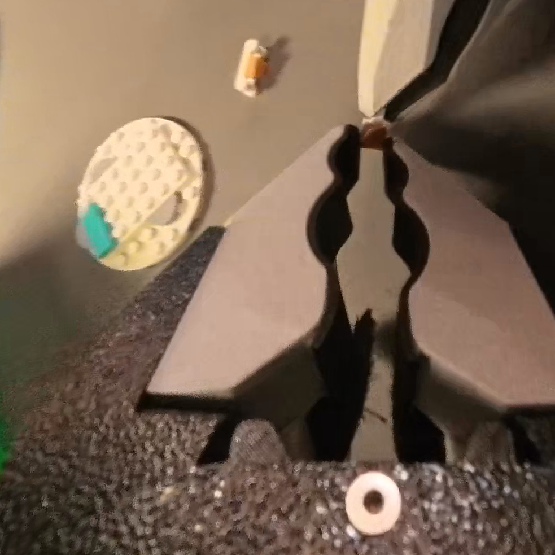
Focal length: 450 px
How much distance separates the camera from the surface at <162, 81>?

About 20.2 cm.

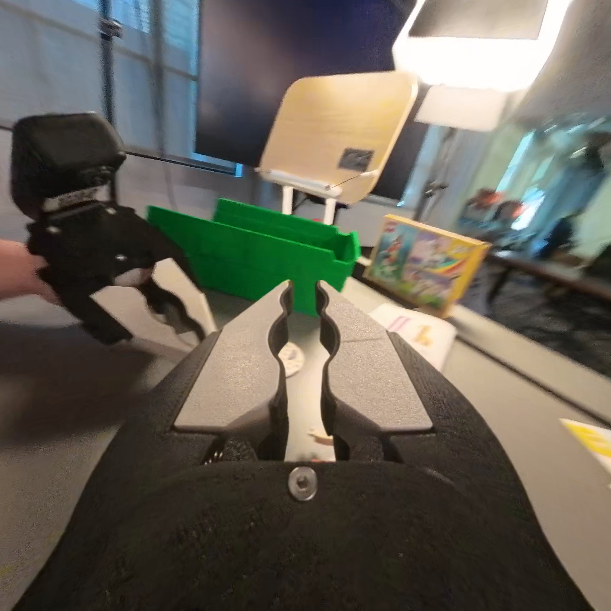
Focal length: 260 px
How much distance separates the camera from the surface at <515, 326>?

About 263.1 cm.

